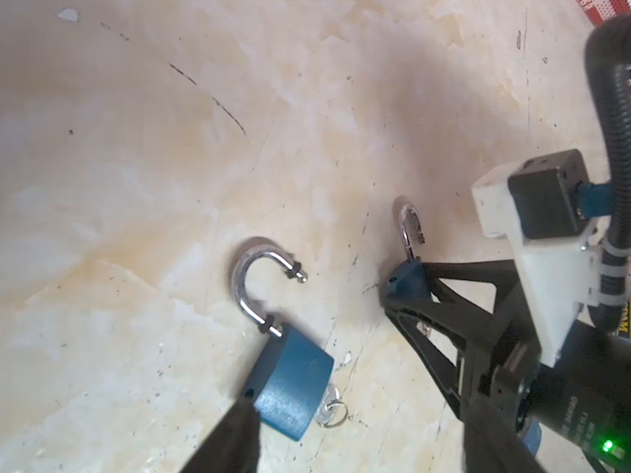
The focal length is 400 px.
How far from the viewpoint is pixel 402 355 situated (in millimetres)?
301

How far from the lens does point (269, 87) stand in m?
0.23

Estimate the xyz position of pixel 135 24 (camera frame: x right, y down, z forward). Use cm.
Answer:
(-8.0, -9.0, 18.5)

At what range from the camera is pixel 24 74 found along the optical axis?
0.16 meters

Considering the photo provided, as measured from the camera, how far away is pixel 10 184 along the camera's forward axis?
0.16 meters

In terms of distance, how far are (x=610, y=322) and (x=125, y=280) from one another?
0.742 ft

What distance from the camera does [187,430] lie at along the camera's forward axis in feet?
0.68

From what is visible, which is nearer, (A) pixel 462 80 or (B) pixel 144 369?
(B) pixel 144 369

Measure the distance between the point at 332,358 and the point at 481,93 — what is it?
28.2cm

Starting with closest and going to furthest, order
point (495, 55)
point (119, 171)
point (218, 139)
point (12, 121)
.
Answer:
point (12, 121) → point (119, 171) → point (218, 139) → point (495, 55)

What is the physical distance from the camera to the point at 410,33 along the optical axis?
304 mm

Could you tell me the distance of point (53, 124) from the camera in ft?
0.56

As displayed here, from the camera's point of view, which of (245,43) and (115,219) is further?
(245,43)

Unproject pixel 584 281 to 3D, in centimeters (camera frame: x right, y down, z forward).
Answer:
(13.0, 2.0, 18.3)

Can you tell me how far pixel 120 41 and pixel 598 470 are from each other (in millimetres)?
294

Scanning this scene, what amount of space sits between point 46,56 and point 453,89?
295 millimetres

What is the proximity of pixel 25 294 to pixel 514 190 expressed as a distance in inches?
8.00

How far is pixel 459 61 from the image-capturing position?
347 millimetres

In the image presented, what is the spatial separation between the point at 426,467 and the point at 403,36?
0.31 m

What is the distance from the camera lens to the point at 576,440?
0.636ft

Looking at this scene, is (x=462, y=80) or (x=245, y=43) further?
(x=462, y=80)

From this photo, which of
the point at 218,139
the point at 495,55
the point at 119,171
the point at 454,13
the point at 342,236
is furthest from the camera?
the point at 495,55

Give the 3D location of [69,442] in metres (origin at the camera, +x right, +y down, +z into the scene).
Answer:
(-0.094, 0.074, 0.178)
